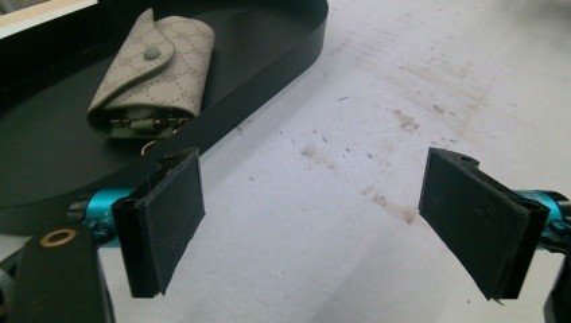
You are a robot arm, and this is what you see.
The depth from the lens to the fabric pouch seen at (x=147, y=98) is 16.9cm.
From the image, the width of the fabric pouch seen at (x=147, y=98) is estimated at 6.2cm.
